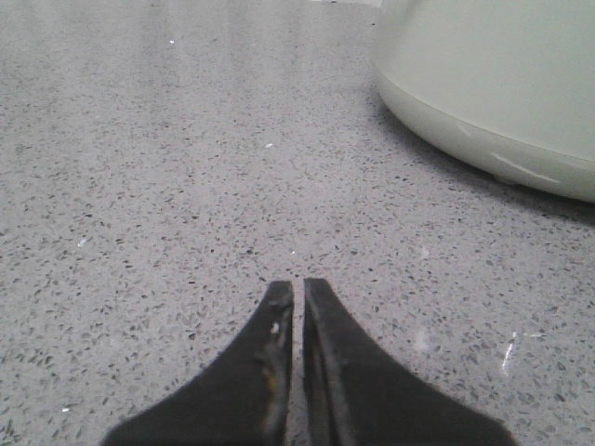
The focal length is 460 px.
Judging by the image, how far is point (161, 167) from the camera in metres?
0.248

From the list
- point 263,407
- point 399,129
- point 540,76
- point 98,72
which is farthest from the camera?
point 98,72

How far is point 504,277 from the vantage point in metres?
0.199

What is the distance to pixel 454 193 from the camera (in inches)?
9.85

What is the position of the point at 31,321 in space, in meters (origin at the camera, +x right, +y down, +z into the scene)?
(-0.093, 0.040, 0.161)

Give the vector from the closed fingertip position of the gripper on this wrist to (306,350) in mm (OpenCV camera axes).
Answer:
(2, 1, -9)

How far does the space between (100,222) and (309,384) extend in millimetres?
143

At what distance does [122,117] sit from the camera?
0.958 feet

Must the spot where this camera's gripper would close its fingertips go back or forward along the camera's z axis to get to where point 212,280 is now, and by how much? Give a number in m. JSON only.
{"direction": "forward", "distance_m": 0.067}

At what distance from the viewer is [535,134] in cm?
21.3

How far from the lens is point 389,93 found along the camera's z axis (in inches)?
11.11

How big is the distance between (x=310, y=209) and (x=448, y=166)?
0.322 feet

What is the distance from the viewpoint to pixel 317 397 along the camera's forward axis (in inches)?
3.37

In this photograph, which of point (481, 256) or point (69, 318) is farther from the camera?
point (481, 256)

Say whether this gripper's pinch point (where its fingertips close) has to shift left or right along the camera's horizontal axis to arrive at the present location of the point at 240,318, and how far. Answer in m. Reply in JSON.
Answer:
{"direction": "left", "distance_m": 0.021}

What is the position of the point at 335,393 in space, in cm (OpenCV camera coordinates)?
(0.5, 2.6, 6.4)

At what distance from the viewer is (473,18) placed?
216mm

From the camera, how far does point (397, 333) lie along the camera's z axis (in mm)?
170

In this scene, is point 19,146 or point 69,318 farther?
point 19,146

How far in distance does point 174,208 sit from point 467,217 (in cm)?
14.5

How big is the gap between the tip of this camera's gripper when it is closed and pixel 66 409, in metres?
0.076

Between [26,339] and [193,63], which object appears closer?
[26,339]

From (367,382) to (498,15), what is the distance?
0.195 m

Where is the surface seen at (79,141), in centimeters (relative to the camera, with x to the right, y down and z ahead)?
(-12.4, -3.6, 26.3)

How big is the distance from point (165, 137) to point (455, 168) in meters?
0.173

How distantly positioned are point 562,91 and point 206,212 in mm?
168

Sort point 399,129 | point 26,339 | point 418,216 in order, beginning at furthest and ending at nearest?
point 399,129 > point 418,216 > point 26,339
